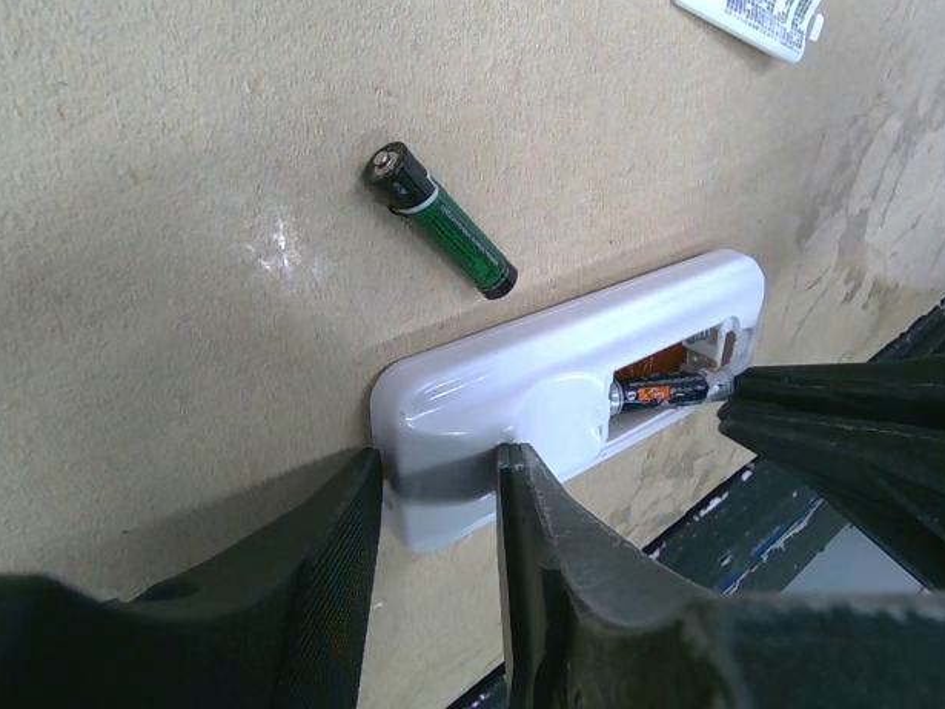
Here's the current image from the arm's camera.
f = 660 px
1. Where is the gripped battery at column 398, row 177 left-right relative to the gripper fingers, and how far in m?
left by 0.008 meters
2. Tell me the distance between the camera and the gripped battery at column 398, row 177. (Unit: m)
0.122 meters
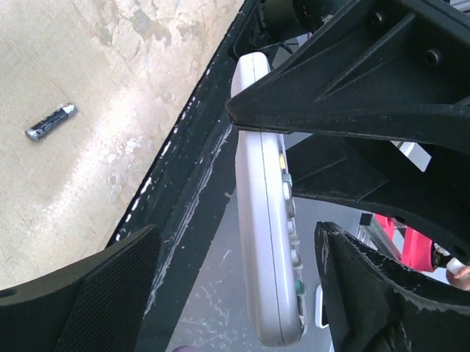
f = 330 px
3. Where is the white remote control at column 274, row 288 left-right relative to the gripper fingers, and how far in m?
right by 0.013 meters
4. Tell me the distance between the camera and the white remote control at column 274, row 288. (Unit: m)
0.115 meters
